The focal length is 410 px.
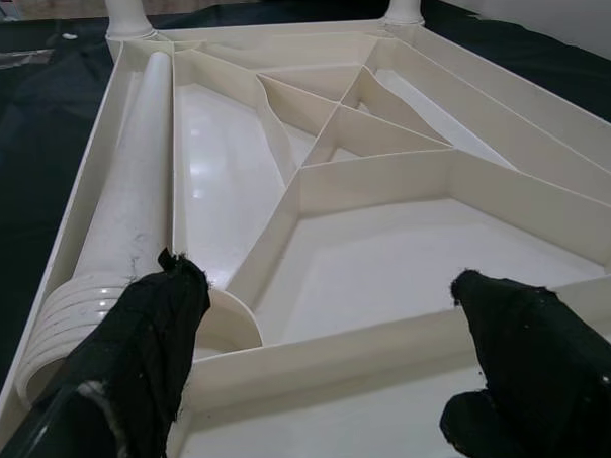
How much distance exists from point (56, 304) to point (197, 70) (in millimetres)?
326

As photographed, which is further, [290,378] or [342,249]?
[342,249]

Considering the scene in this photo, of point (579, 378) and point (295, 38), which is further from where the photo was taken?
point (295, 38)

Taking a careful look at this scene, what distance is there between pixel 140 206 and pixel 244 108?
18.4 cm

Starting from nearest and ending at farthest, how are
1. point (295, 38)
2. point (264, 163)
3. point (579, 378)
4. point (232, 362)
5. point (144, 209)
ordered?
1. point (579, 378)
2. point (232, 362)
3. point (144, 209)
4. point (264, 163)
5. point (295, 38)

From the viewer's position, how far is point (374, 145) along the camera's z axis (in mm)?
299

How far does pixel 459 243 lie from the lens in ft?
0.765

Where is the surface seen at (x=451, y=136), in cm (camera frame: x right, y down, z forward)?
(11.6, -7.3, 32.9)

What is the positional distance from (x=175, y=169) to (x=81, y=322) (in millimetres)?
142

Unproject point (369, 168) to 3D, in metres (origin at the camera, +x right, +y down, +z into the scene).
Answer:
(0.039, -0.037, 0.253)

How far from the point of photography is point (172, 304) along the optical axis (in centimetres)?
8.3

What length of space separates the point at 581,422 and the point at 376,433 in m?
0.093

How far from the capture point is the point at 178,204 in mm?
229

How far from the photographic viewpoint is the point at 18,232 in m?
0.230

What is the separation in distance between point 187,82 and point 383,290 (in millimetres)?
307

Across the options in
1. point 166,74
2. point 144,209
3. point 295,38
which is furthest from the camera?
point 295,38

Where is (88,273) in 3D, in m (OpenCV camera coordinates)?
(-0.083, 0.017, 0.159)

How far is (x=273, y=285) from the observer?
203 mm

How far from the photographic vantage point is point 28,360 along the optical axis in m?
0.122

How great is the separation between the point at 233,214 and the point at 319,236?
2.04 inches

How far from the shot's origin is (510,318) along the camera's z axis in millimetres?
80

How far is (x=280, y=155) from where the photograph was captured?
28.1 centimetres

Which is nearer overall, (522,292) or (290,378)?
(522,292)
